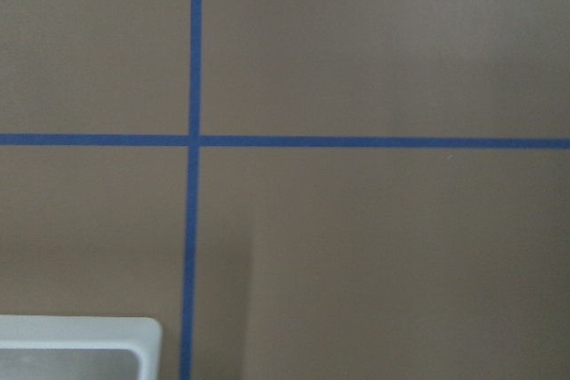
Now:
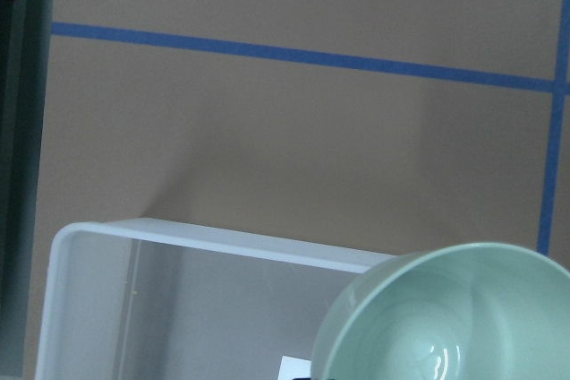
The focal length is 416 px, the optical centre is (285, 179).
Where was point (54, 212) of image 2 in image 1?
out of view
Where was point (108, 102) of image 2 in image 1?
out of view
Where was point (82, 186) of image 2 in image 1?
out of view
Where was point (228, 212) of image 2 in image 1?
out of view
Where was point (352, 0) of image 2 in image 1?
out of view
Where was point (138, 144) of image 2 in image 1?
out of view
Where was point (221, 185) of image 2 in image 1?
out of view
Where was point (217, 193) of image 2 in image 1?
out of view
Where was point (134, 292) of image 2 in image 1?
out of view
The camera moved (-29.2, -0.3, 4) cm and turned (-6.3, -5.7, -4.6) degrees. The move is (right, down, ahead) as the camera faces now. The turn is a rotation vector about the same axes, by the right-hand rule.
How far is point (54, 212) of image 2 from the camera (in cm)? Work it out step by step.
Same point in image 1: out of view, so can't triangulate
Depth ≈ 32.1 cm
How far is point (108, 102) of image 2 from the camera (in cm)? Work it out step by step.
Same point in image 1: out of view, so can't triangulate
Depth ≈ 31.9 cm
